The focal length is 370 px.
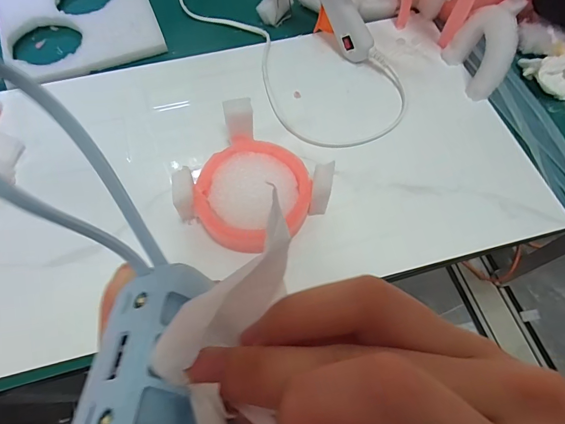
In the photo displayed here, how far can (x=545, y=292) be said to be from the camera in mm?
1086

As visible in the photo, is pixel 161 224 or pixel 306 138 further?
pixel 306 138

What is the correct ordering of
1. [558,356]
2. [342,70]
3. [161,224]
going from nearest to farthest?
[161,224] < [342,70] < [558,356]

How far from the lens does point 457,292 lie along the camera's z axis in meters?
1.092

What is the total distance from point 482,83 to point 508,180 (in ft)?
0.350

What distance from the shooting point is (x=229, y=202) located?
1.031ft

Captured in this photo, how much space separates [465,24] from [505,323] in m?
0.924

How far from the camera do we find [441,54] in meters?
0.432

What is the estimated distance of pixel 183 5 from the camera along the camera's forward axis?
0.456 m

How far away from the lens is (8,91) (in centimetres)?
38.9

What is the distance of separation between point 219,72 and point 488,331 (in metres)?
1.006

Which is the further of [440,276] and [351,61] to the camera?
[440,276]

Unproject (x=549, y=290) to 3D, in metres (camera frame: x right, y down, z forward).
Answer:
(0.745, 0.219, 1.091)

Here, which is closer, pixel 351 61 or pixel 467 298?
pixel 351 61

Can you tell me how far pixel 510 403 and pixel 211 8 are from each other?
51.0 centimetres

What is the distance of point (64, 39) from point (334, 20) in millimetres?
324

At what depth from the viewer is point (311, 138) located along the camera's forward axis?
37.3 centimetres

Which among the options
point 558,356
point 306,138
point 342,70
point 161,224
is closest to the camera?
point 161,224

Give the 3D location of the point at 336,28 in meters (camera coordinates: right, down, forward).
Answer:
(0.058, -0.198, 0.405)

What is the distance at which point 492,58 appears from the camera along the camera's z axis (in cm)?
38.4

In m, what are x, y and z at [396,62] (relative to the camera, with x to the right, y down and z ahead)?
(0.126, -0.167, 0.424)

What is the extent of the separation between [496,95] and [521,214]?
13.9 cm

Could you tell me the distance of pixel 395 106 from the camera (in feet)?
1.289
